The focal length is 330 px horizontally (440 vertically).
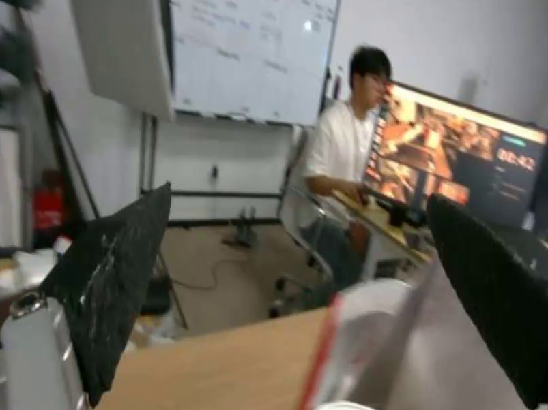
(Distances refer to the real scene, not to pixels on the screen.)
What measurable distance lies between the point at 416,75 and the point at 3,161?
3786 millimetres

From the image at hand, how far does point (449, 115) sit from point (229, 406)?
4.001ft

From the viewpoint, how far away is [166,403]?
1.719 feet

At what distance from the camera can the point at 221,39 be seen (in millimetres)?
2493

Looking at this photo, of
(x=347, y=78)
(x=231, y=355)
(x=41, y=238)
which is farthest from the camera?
(x=347, y=78)

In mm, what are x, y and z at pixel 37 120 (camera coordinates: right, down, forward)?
(-1513, -404, 2090)

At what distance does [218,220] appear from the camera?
314.9 centimetres

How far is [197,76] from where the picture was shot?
248.2cm

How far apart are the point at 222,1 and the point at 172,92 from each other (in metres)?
1.187

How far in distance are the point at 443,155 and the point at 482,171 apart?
15.0cm

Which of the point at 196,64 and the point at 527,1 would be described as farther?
the point at 527,1

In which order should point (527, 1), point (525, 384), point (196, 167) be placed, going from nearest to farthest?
1. point (525, 384)
2. point (196, 167)
3. point (527, 1)

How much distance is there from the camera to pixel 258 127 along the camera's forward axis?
3.087m

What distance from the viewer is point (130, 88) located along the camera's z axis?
1456mm

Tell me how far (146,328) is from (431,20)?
3647 mm

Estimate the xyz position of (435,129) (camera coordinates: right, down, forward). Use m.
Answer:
(0.655, -0.232, 1.350)

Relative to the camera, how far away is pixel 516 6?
4.340m

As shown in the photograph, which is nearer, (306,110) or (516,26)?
(306,110)

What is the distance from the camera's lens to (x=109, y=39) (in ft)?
4.458

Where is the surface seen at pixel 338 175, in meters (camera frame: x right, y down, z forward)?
(0.386, -0.135, 2.022)

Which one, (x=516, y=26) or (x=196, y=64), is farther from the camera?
(x=516, y=26)

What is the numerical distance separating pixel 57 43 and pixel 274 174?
6.383 ft

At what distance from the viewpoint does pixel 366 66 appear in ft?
6.318
